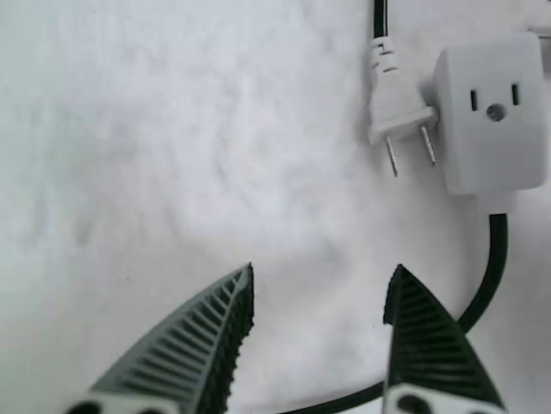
- On the horizontal interval spanning the centers of the plug seen at <400, 114> and the square outlet block seen at <494, 151>, which end, left or right, is the plug seen at <400, 114> at?
= left
- Moving the square outlet block seen at <494, 151> which way, left or right, would make it more off-centre in the picture?
= right
